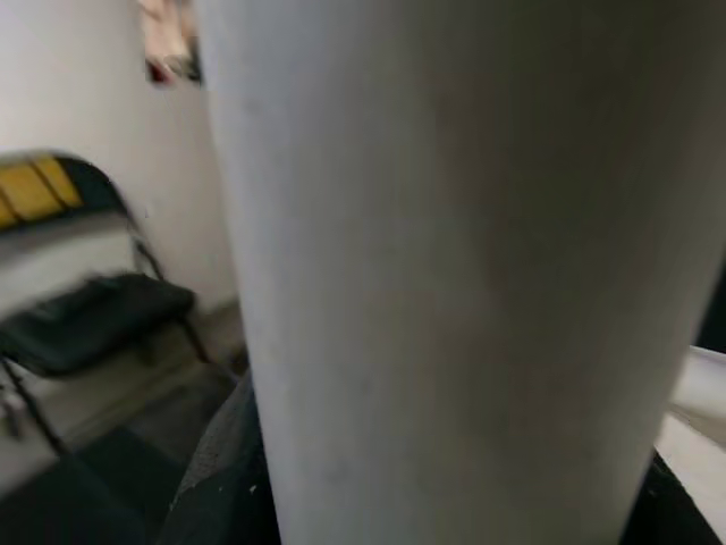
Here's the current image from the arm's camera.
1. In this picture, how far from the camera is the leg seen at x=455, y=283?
~57 mm.
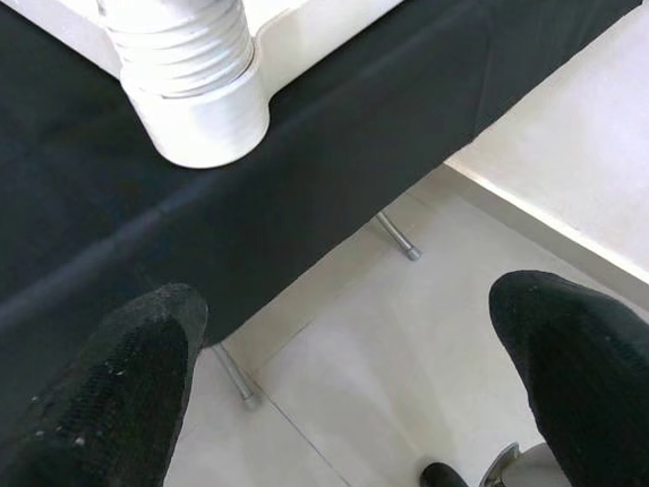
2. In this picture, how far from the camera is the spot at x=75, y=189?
~226 mm.
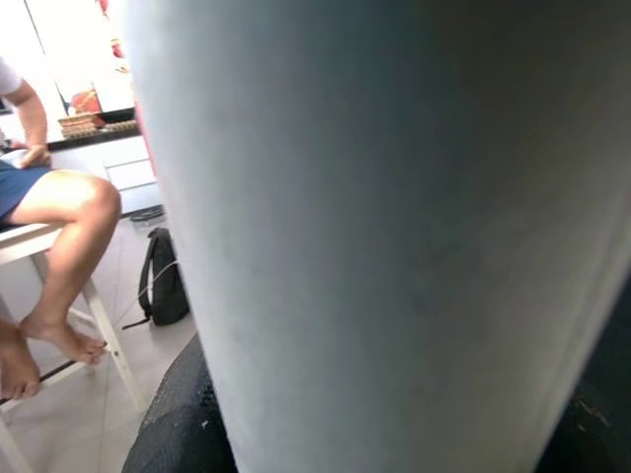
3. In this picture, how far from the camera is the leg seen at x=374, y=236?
~53 mm.
